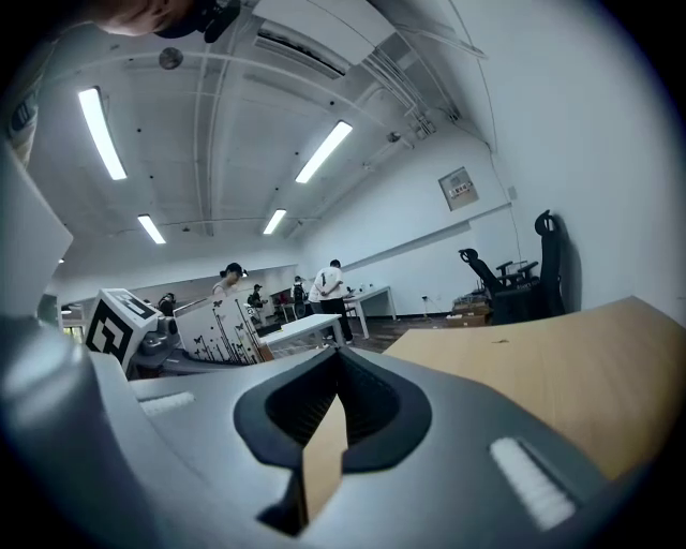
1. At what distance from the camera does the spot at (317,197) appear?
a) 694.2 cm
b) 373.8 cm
b) 373.8 cm
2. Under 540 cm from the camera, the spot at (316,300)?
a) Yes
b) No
a) Yes
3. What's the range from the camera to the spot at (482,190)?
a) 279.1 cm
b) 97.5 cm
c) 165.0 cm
c) 165.0 cm
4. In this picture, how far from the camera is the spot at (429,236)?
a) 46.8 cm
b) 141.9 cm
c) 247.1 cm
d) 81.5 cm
c) 247.1 cm
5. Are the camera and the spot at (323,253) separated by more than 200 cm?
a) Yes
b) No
a) Yes
